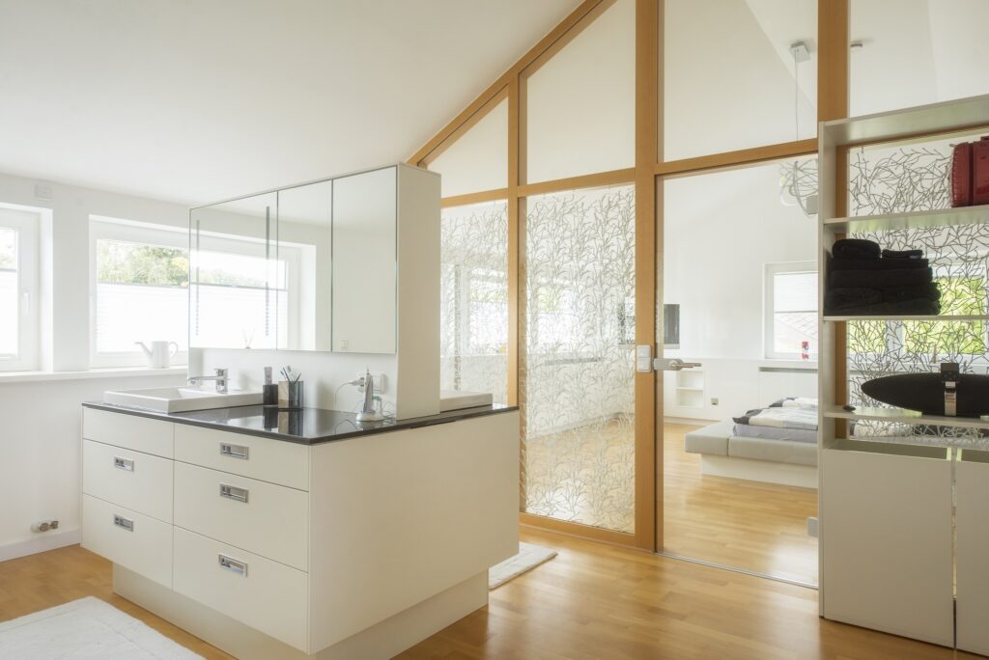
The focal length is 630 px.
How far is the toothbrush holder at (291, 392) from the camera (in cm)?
291.5
